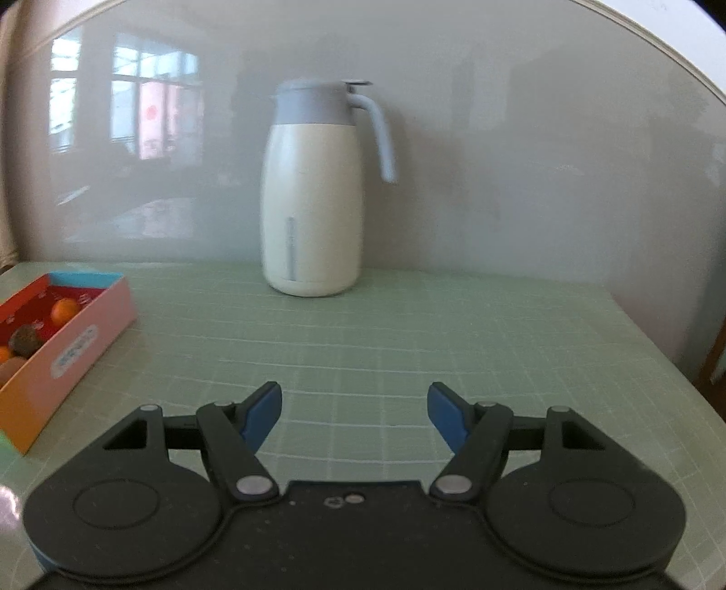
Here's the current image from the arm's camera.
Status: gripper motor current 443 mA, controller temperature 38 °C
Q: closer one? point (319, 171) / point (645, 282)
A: Point (319, 171).
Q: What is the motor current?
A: 443 mA
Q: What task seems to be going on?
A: A gripper is facing a table with a jug and a box of small round items, perhaps about to pick something up.
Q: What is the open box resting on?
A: the green tabletop
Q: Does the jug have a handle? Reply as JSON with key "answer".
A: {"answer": "yes"}
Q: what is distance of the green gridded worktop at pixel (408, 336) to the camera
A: 0.355 meters.
